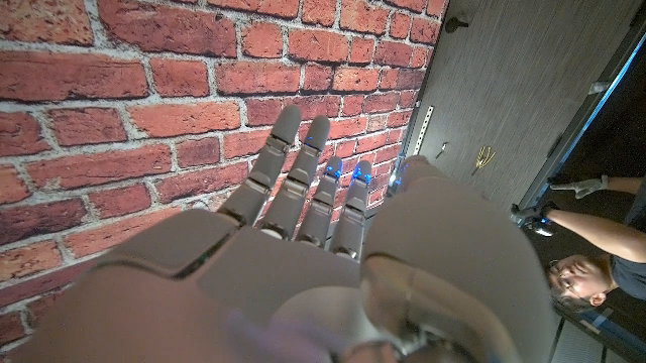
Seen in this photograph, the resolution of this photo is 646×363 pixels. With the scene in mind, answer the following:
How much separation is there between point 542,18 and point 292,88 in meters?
1.67

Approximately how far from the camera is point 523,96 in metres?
1.42

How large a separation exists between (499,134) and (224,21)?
1.79 m

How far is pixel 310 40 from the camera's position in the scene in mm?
518

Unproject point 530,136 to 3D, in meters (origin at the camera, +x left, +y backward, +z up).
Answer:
(-1.300, -1.435, 0.310)

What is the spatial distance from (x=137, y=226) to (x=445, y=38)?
2.10 m

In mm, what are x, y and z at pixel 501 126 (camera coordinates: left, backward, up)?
(-1189, -1532, 395)

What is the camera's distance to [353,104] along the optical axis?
2.289ft

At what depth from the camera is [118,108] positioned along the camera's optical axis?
0.37 metres

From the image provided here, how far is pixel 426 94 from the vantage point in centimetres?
187.6

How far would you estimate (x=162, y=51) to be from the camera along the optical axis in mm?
370

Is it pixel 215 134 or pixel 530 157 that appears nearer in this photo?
pixel 215 134

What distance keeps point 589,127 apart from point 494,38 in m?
0.74

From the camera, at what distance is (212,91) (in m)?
0.44

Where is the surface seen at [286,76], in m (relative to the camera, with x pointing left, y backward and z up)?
(0.094, -0.519, 0.242)

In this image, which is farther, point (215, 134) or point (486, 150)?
point (486, 150)

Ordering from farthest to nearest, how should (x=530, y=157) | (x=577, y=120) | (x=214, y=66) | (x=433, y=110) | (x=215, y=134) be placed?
1. (x=433, y=110)
2. (x=530, y=157)
3. (x=577, y=120)
4. (x=215, y=134)
5. (x=214, y=66)

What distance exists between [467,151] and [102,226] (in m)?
2.00

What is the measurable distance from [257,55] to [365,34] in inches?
12.42

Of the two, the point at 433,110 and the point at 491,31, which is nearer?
the point at 491,31

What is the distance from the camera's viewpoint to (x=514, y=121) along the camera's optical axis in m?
1.48

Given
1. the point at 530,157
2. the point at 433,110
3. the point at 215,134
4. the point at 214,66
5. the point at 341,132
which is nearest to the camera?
the point at 214,66

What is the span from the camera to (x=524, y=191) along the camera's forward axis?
150.3 cm
